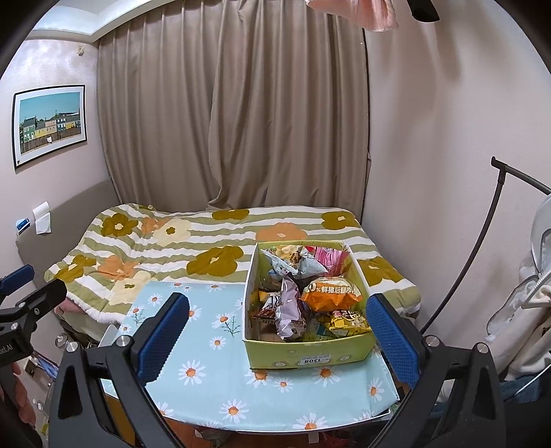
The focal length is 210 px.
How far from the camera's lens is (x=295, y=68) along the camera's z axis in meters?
1.096

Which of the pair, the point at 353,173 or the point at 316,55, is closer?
the point at 316,55

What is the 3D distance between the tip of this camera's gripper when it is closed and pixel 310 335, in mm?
287

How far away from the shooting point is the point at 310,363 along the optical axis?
1.108 ft

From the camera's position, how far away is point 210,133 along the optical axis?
4.142ft

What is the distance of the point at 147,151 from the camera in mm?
1392

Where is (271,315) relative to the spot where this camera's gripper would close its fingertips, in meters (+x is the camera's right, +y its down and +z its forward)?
(-0.006, 0.137, 0.297)

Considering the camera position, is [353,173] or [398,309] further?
[353,173]

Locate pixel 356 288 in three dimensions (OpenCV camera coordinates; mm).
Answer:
(155, 102, 366)

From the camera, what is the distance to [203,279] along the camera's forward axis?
2.842ft

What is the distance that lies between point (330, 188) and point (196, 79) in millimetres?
1312

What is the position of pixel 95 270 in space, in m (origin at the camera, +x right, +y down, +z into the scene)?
(-0.915, 0.185, 0.779)

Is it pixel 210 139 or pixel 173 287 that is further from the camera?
pixel 210 139

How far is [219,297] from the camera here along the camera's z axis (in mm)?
541

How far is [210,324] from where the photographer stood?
1.521 feet

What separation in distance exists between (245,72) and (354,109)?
794mm

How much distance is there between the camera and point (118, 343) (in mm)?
64

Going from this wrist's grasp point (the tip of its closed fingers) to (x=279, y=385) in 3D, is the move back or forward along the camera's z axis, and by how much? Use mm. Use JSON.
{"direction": "forward", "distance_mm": 202}

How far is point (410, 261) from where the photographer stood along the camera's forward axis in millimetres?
969

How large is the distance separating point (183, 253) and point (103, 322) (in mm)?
573

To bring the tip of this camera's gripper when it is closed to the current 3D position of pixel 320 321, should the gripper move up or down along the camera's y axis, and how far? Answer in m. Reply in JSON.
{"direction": "down", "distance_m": 0.127}

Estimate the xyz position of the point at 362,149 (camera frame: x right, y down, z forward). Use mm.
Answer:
(653, -624, 1362)

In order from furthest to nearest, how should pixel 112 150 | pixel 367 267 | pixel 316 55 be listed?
pixel 112 150 > pixel 316 55 > pixel 367 267

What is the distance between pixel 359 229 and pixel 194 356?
3.619 feet

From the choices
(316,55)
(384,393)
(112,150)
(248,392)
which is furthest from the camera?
(112,150)

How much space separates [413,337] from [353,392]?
352 mm

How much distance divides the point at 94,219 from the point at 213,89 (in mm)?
1272
